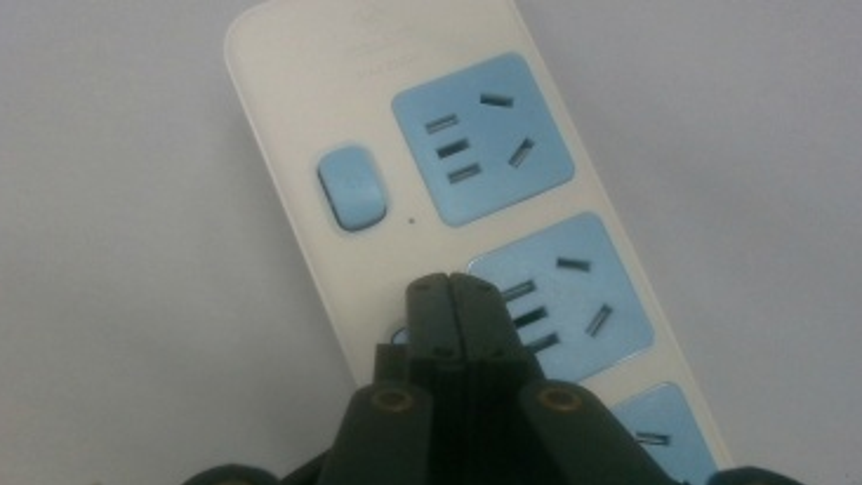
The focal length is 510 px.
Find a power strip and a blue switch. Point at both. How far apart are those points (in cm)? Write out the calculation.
Power strip: pixel (434, 175), depth ≈ 11.6 cm
Blue switch: pixel (349, 173), depth ≈ 11.4 cm
Gap across the image ≈ 1.9 cm
Depth gap = 11.6 - 11.4 = 0.2 cm
Straight-line distance = √(gap across the image² + depth gap²) = √(1.9² + 0.2²) = 1.9 cm
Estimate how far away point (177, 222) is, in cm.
14.0
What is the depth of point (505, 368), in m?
0.07
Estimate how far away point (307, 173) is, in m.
0.12
